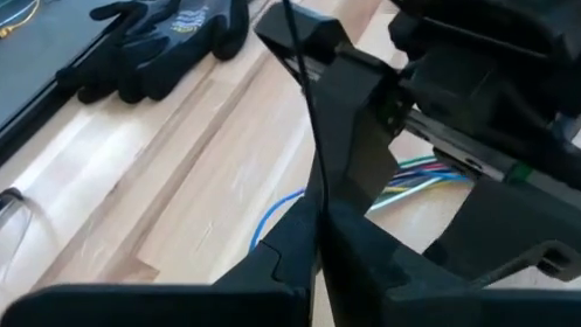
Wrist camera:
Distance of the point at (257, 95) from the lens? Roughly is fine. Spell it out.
Thirteen inches.
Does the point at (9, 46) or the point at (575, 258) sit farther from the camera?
The point at (9, 46).
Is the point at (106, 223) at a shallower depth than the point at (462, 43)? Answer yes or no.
No.
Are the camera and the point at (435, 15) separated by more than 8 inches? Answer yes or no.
No.
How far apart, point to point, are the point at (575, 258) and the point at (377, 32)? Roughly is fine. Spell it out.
Eleven inches.
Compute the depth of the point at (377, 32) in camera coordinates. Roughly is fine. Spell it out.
Fourteen inches.
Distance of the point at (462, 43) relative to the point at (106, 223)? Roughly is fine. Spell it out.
Eleven inches.
